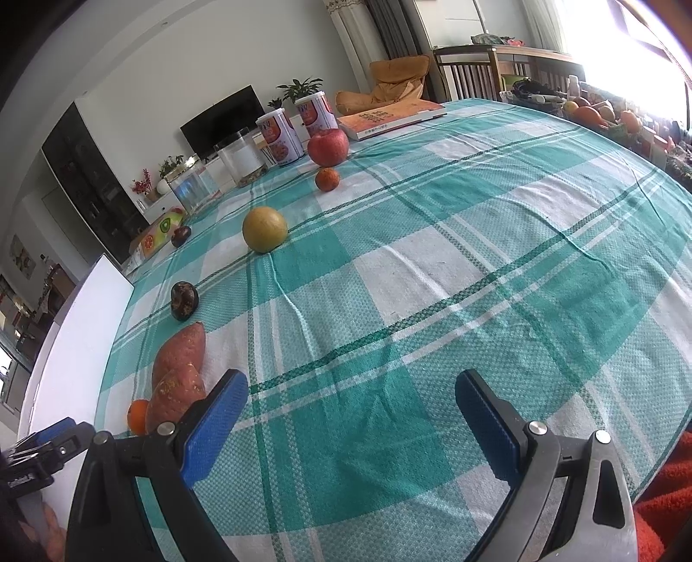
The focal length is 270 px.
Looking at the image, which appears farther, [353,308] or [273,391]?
[353,308]

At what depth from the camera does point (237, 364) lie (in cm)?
18.4

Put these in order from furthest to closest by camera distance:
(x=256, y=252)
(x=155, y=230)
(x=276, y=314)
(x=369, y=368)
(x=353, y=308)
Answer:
(x=155, y=230) > (x=256, y=252) > (x=276, y=314) > (x=353, y=308) > (x=369, y=368)

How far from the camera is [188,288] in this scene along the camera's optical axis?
0.247 meters

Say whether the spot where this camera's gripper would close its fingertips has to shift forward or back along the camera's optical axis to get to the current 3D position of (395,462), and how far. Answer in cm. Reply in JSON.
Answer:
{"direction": "back", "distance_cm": 1.9}

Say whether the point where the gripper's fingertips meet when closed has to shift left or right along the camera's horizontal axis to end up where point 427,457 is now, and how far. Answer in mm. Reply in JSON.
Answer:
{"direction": "right", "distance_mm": 36}

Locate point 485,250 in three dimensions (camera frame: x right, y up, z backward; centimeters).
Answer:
(10.1, 3.5, -17.9)

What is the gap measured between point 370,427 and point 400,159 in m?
0.332

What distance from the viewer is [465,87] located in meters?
1.548

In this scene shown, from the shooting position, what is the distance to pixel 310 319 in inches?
7.56

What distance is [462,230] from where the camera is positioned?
7.91 inches

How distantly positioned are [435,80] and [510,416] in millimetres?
2642

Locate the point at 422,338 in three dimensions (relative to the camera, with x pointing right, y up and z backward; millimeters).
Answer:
(43, -24, -153)

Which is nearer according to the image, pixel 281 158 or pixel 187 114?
pixel 281 158

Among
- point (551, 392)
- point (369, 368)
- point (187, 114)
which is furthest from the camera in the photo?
point (187, 114)

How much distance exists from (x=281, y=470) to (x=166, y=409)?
0.284 feet

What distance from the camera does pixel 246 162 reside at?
474 millimetres

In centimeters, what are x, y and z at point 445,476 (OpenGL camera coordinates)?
(4.4, -8.4, -9.8)

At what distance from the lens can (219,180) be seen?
2355mm

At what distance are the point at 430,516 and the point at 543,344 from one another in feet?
0.353

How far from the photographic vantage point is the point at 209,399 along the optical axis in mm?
83

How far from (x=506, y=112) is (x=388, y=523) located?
2.129 feet

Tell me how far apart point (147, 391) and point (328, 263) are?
0.752ft

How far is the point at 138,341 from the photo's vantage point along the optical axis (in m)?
0.269

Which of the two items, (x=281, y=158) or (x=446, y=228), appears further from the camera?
(x=281, y=158)

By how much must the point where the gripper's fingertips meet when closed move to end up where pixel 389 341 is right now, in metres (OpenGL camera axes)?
(0.022, 0.010, -0.029)

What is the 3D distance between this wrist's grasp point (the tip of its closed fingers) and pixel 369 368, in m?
0.024
